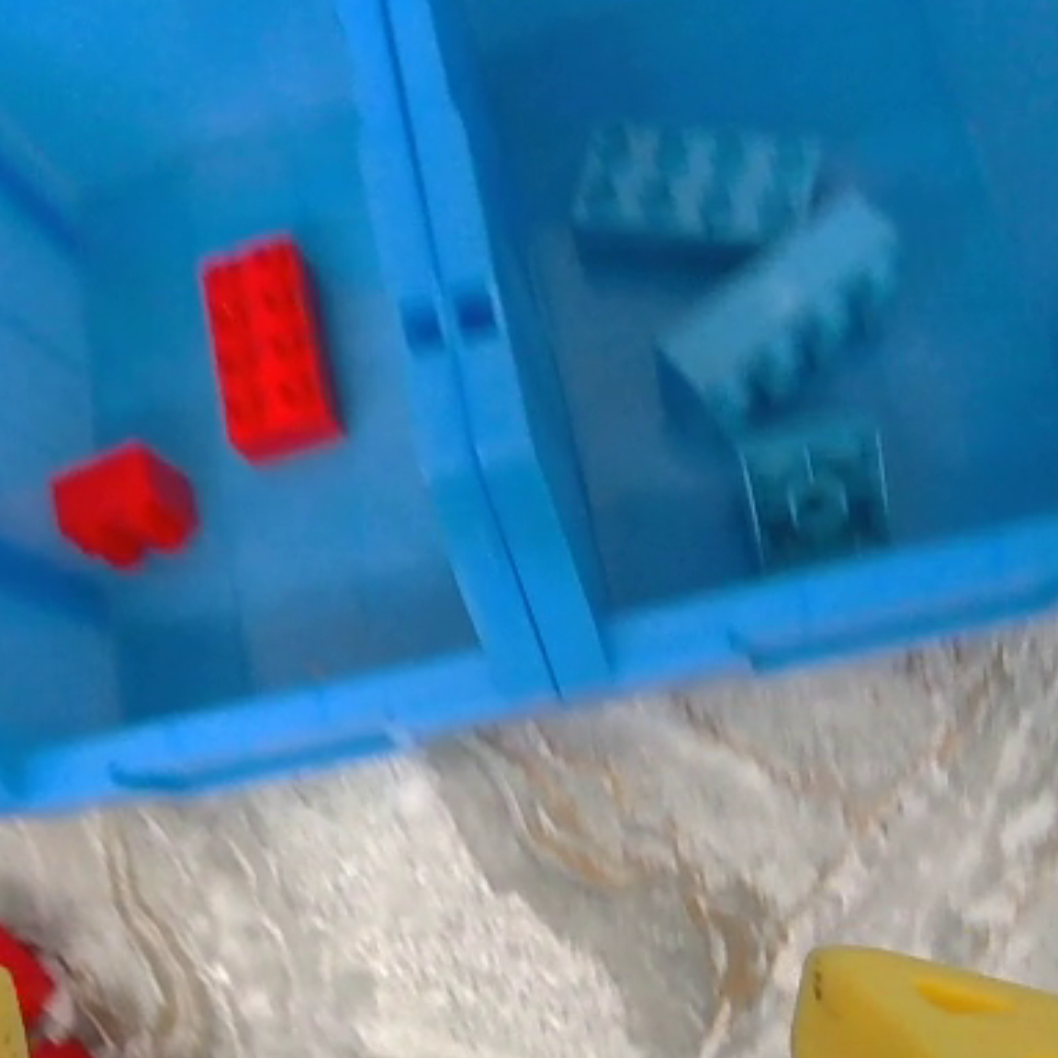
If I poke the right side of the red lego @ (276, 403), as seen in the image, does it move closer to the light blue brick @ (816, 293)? no
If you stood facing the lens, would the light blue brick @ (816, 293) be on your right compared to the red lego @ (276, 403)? no
